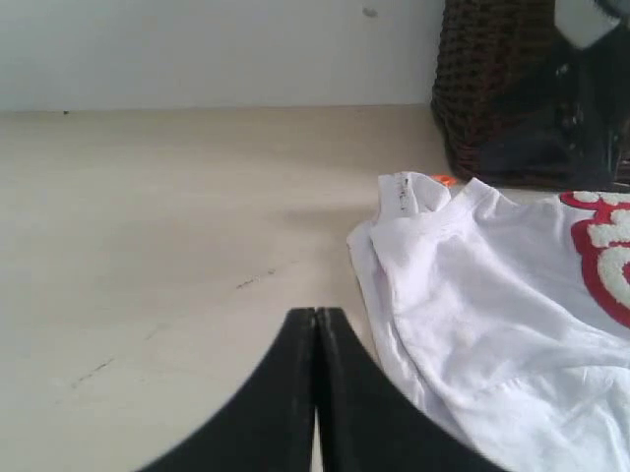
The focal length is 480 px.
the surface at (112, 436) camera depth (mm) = 282
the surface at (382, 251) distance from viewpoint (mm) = 368
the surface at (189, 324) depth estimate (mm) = 351
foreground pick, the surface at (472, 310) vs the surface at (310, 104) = surface at (472, 310)
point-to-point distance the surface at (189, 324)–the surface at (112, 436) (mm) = 88
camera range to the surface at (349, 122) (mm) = 643
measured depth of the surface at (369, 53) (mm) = 643
